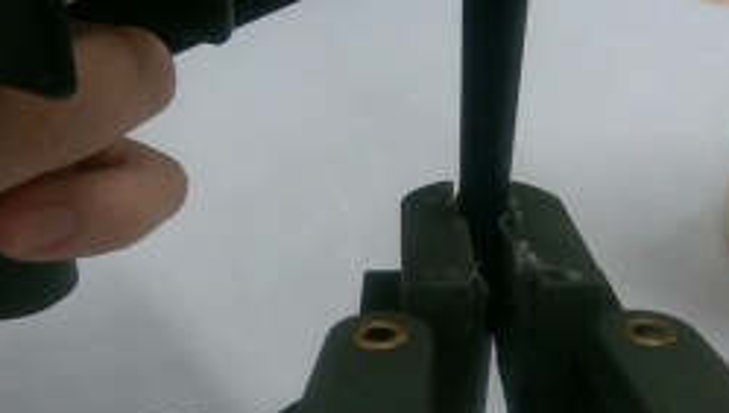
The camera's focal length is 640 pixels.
Which has the lower depth value, the spot at pixel (332, 95) or the shaft @ (493, 51)?
=> The shaft @ (493, 51).
How far does the spot at pixel (174, 270) lie from the point of view of this shot? In cm, please.
=> Approx. 27.6 centimeters.
Depth order question: does the spot at pixel (232, 101) come after the spot at pixel (431, 168) going away from the camera?
=> Yep.
